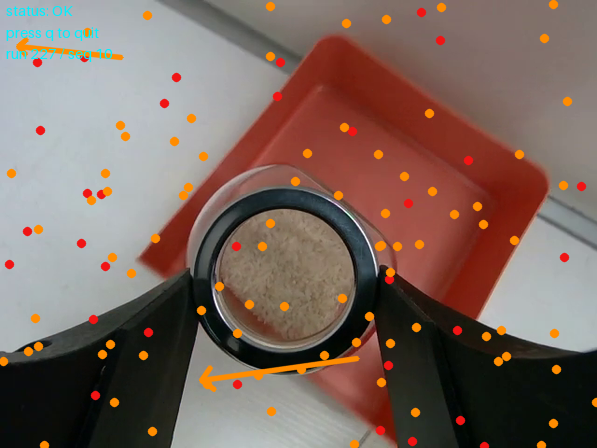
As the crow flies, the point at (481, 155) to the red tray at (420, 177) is 0.047 m.
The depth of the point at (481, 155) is 0.272 m.
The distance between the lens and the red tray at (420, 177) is 0.297 m.
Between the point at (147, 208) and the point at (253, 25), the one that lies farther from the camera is the point at (253, 25).
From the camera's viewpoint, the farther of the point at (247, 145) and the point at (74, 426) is the point at (247, 145).
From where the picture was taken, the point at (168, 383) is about 0.110 m away.
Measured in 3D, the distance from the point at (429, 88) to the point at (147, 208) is 0.232 m.
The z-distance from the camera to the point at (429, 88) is 0.281 m.
